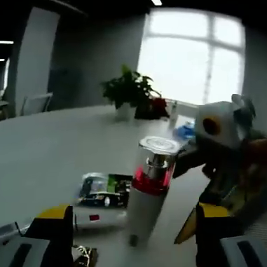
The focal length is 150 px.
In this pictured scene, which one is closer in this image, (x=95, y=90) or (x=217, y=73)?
(x=217, y=73)

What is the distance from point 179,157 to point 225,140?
0.073 m

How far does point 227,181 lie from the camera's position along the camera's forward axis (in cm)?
14.6

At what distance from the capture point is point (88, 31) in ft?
7.683

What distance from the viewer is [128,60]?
2245mm

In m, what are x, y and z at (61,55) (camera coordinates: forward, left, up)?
(2.589, 1.501, 1.688)

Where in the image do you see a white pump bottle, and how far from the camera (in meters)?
[148, 193], 0.133 meters

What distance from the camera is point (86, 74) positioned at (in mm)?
2518

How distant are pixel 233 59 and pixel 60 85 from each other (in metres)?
3.212

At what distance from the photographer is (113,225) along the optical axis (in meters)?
0.189

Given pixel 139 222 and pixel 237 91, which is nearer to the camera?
pixel 139 222

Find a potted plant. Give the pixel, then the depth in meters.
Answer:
[129, 89], 0.937 meters

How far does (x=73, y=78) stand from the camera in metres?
2.605

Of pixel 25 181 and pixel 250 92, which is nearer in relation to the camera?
pixel 25 181

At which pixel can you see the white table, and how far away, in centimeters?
[17,160], 33.1 centimeters

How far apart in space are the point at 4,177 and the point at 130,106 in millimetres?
798

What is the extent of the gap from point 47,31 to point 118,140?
8.683ft

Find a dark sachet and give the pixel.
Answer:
(81, 265)

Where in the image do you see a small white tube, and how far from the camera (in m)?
[94,217], 0.189 m

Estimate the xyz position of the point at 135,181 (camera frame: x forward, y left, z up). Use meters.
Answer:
(0.141, -0.002, -0.048)

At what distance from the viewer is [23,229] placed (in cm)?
13.1
